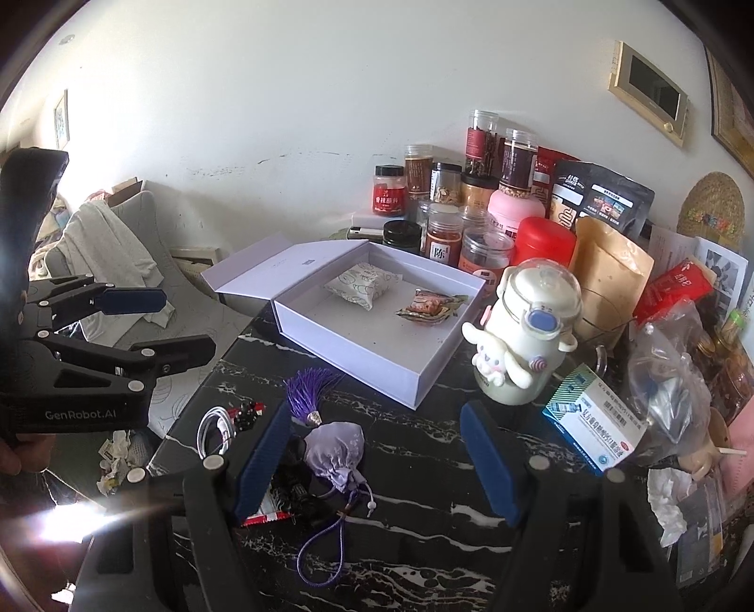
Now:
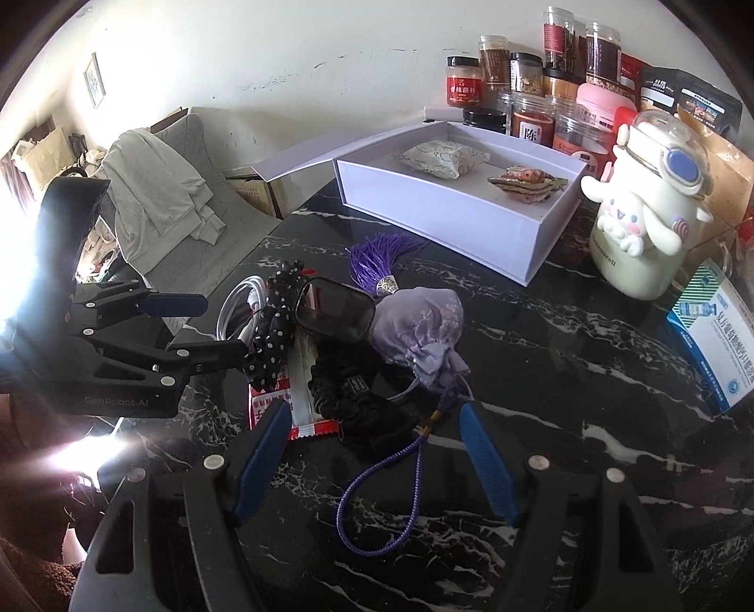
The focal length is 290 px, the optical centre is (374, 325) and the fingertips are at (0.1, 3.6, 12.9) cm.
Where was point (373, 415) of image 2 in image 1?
[312, 509]
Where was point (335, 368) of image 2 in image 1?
[285, 480]
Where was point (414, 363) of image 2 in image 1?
[331, 479]
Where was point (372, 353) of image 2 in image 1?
[307, 469]
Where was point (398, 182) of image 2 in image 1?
[319, 330]
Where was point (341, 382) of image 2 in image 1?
[290, 488]
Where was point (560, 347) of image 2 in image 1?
[437, 454]
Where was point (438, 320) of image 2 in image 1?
[345, 453]
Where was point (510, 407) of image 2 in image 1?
[397, 498]
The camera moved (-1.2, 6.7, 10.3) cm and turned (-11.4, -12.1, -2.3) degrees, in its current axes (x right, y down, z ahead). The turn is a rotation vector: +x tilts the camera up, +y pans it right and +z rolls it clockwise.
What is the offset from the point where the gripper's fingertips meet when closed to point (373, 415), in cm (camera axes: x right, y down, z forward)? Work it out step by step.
In image 1: (312, 509)
Lens distortion: too large to triangulate
Depth by eye ≈ 14.0 cm
Right of the camera ≈ -0.1 cm
Down from the camera ≈ 4.5 cm
Offset = (right, down, depth) - fingertips = (-0.1, 4.5, 14.0) - (0.1, 3.6, 12.9) = (-0.2, 0.9, 1.1) cm
Would closing now pinch that exact spot? maybe
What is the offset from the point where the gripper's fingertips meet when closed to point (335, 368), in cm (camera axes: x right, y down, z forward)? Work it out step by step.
In image 1: (285, 480)
Lens distortion: too large to triangulate
Depth by eye ≈ 16.7 cm
Right of the camera = (x - centre x) × depth / focal length = (335 - 374) × 16.7 / 290 = -2.2 cm
Down from the camera = (y - centre y) × depth / focal length = (368 - 325) × 16.7 / 290 = 2.5 cm
Offset = (right, down, depth) - fingertips = (-2.2, 2.5, 16.7) - (0.1, 3.6, 12.9) = (-2.3, -1.1, 3.8) cm
Would closing now pinch that exact spot? no
